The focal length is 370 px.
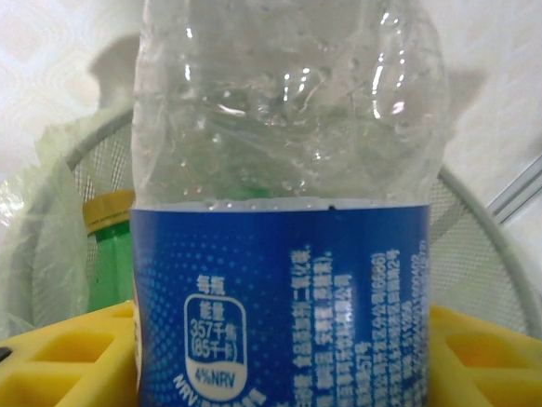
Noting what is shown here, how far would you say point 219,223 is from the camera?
0.171 feet

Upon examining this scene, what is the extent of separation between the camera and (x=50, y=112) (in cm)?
25.9

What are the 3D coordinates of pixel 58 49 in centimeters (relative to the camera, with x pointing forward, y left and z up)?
(22.6, 13.4, 9.7)

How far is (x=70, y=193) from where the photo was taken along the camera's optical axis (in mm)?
171

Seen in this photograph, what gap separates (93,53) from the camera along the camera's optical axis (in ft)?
0.769

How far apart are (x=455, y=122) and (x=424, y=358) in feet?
1.376

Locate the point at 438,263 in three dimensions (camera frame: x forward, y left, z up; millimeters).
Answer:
(258, -119, -42)

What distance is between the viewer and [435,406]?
0.062 m

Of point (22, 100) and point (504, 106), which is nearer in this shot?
point (22, 100)

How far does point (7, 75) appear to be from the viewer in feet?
0.757

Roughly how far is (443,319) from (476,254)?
181mm

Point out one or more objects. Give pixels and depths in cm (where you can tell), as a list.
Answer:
- green bottle [111, 252]: 18.9 cm
- clear bottle [283, 136]

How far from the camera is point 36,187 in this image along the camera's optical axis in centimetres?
16.0

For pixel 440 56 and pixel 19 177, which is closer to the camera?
pixel 19 177

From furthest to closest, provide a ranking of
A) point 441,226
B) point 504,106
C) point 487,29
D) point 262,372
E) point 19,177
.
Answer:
point 504,106 → point 487,29 → point 441,226 → point 19,177 → point 262,372

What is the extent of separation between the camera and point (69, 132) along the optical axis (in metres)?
0.190

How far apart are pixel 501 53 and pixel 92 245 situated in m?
0.394

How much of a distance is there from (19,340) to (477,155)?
544mm
